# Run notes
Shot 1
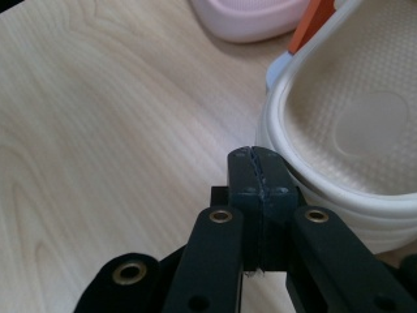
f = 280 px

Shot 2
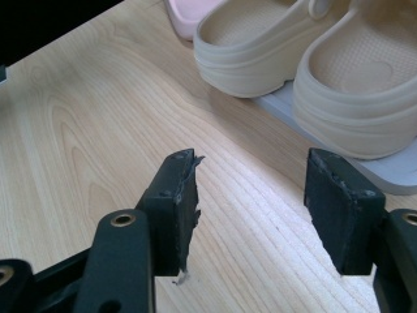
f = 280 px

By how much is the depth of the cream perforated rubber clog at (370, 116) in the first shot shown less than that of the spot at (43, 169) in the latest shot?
0.189 m.
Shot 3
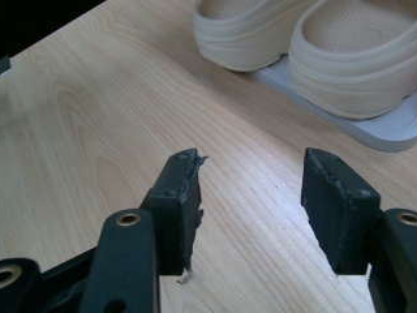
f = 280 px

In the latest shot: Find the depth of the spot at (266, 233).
~0.183 m.
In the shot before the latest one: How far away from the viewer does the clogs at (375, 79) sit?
~0.183 m.
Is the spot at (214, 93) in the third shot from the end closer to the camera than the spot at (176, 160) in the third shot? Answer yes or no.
No.
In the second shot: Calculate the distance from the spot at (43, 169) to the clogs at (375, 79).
~0.303 m.
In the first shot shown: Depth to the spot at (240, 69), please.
~0.199 m.
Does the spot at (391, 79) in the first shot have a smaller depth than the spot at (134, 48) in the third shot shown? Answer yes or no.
Yes.
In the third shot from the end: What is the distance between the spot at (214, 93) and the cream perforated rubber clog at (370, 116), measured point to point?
~0.112 m.
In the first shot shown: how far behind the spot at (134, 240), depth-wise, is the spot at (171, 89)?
~0.048 m.
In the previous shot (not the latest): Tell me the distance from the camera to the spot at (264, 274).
~0.173 m.
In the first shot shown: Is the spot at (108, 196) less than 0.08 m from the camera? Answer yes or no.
No.
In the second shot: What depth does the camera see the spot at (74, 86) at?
~0.365 m.
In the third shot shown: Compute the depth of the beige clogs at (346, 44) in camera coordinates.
~0.201 m.
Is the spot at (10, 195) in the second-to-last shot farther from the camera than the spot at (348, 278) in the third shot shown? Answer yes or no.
Yes.
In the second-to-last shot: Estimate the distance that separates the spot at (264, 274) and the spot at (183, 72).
~0.230 m.
